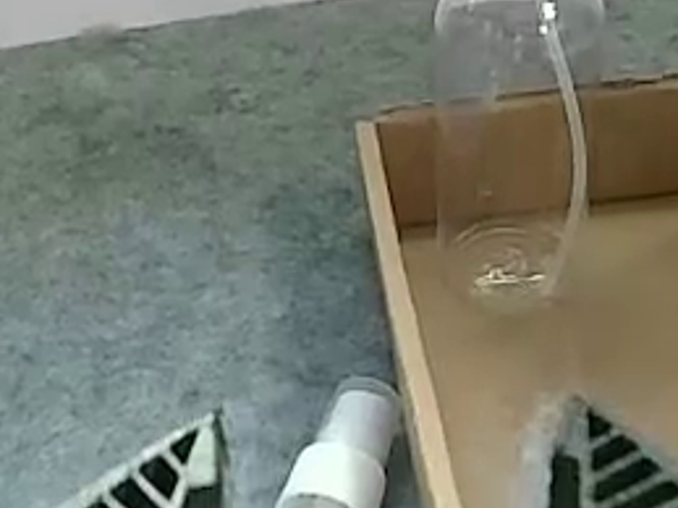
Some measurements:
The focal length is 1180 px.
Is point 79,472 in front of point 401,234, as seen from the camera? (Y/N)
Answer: Y.
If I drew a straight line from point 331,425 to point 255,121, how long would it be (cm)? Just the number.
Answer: 15.9
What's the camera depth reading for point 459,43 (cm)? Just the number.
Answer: 28.8
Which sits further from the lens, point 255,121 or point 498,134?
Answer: point 255,121
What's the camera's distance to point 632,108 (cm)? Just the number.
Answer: 34.2
